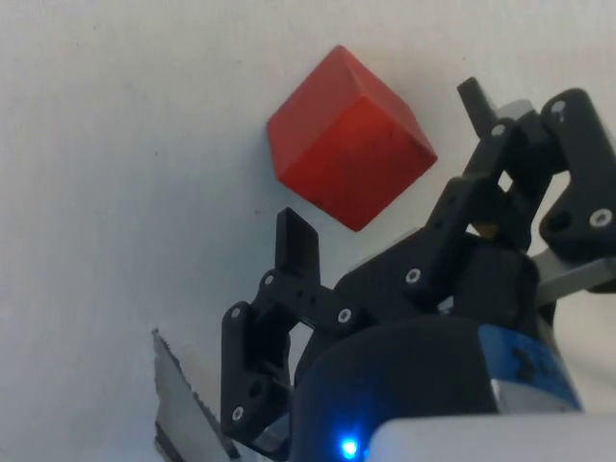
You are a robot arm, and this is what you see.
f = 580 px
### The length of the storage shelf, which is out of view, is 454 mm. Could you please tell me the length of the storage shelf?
454 mm

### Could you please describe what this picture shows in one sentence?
A black robotic gripper with a glowing blue light is positioned near a red cube on a pale, whitish surface.

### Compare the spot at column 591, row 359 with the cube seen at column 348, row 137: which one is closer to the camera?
cube seen at column 348, row 137

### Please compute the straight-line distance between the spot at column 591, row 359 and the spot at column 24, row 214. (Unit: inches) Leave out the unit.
15.3

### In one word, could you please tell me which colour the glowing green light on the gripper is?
Blue

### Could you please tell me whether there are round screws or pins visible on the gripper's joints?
Yes, there are.

